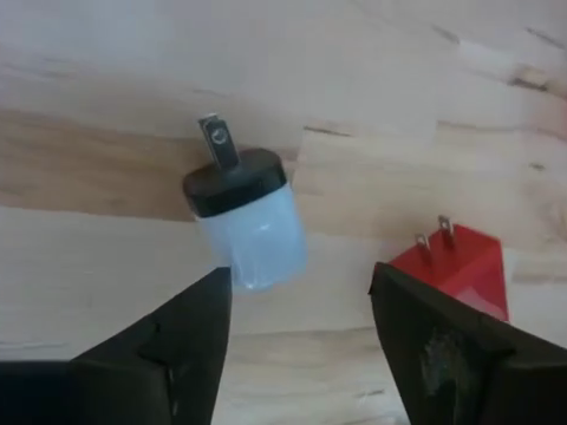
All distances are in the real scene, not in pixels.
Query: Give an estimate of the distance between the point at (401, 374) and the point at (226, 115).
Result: 0.089 m
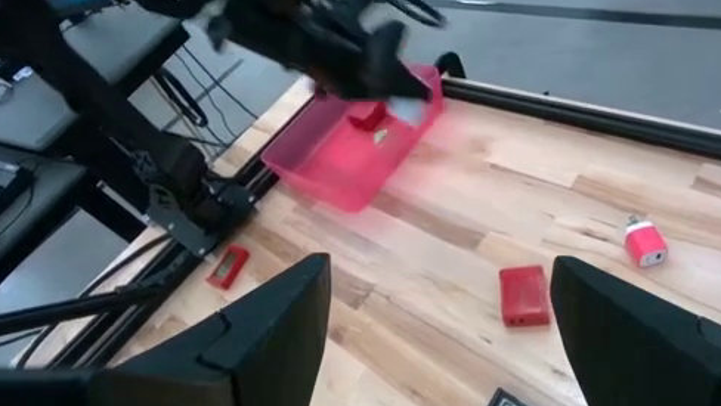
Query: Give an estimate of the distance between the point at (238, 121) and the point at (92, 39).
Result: 1.413 m
